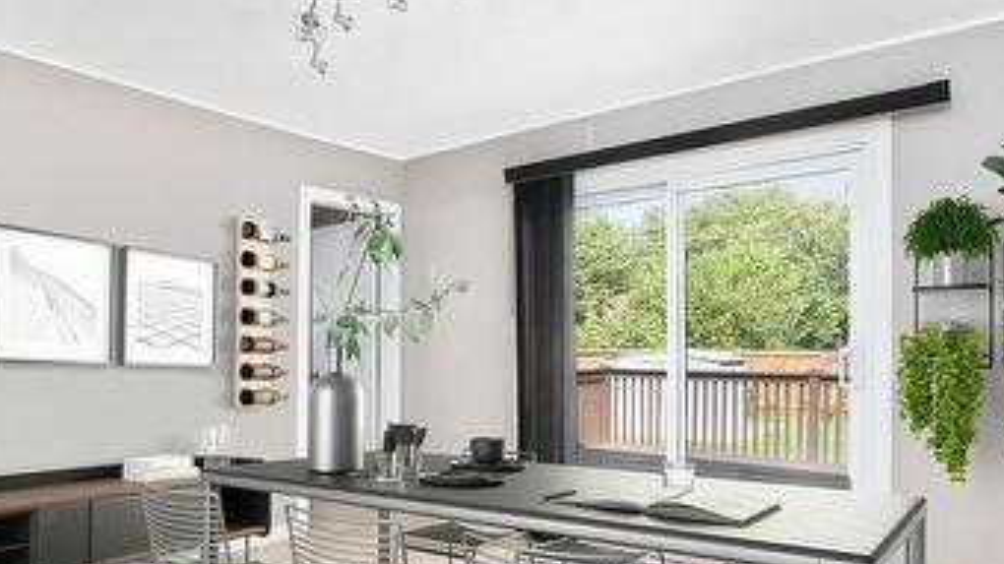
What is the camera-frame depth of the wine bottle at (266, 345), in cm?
490.2
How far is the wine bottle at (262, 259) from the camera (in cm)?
489.8
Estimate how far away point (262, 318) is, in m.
4.920
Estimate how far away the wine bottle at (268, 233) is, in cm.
493.0
